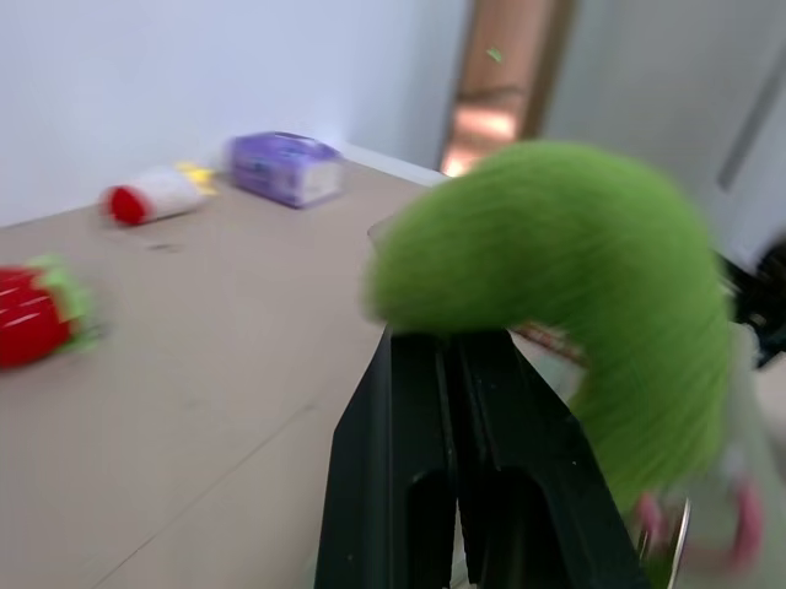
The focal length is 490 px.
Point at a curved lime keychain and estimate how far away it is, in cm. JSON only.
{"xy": [577, 271], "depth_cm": 6.7}
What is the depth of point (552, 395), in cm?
6.2
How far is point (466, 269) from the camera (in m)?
0.070
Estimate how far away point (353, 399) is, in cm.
6.9
